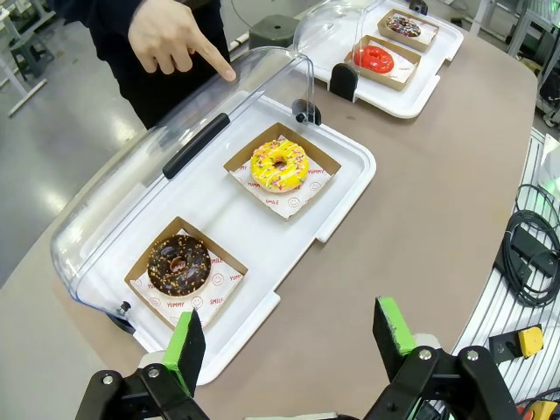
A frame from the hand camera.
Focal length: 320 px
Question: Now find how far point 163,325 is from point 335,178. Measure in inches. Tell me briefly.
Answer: The segment joining point 335,178 and point 163,325 has a length of 13.8 in.

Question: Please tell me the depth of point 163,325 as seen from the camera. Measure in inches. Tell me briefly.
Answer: From the viewpoint of this photo, point 163,325 is 16.4 in away.

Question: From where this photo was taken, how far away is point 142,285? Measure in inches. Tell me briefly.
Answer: Point 142,285 has a depth from the camera of 17.1 in.

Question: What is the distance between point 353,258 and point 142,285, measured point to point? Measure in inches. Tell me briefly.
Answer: The estimated distance from point 142,285 to point 353,258 is 12.5 in.

